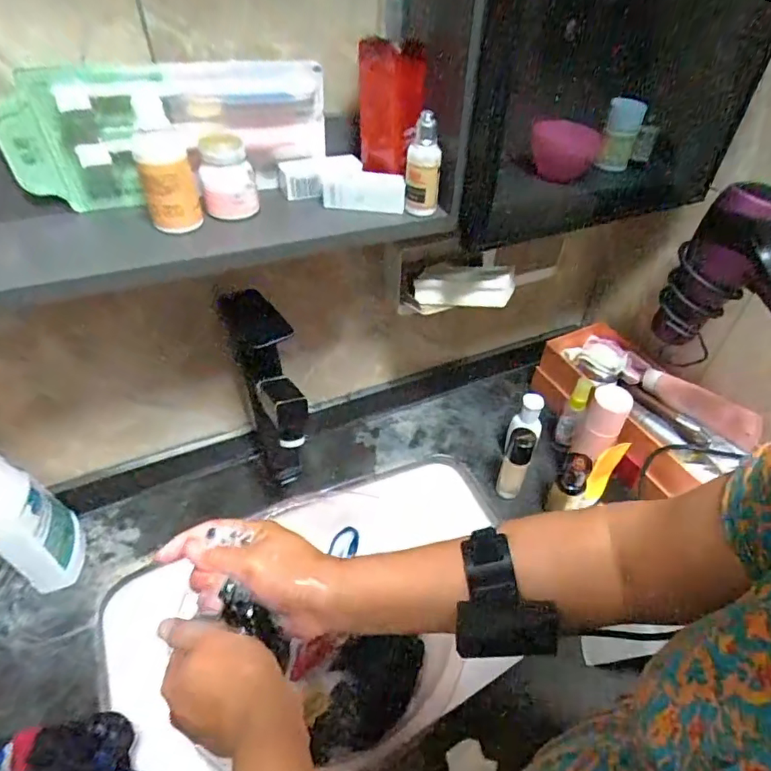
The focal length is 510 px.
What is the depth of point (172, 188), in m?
0.376
